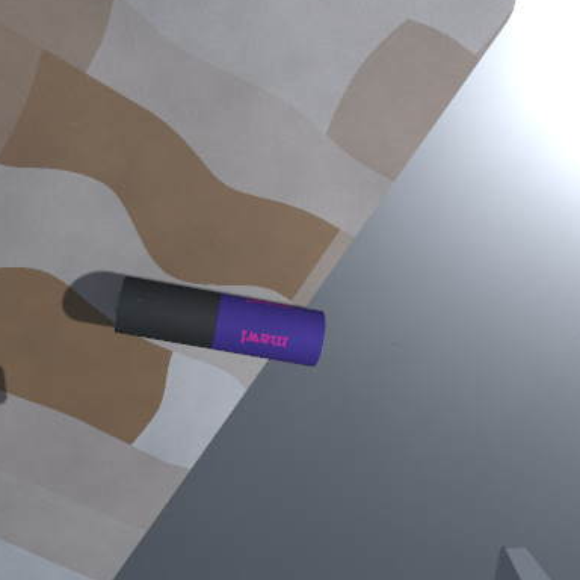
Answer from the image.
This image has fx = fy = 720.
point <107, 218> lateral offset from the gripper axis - left 3.8 centimetres
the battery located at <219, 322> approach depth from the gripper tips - 9.2 centimetres
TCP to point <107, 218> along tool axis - 11.0 centimetres
